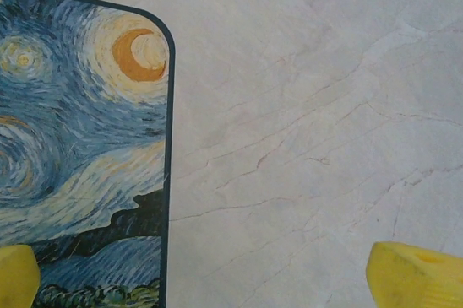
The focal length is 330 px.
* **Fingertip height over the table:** 9.4 cm
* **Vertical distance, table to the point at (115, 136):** 7.5 cm
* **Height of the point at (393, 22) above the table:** 0.0 cm
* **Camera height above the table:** 18.4 cm
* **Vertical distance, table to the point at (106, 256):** 7.5 cm
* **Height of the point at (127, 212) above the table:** 7.5 cm
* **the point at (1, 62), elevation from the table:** 7.4 cm
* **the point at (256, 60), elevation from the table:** 0.0 cm
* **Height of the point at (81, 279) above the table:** 7.5 cm
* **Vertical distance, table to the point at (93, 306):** 7.5 cm
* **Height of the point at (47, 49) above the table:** 7.4 cm
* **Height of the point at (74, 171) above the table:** 7.5 cm
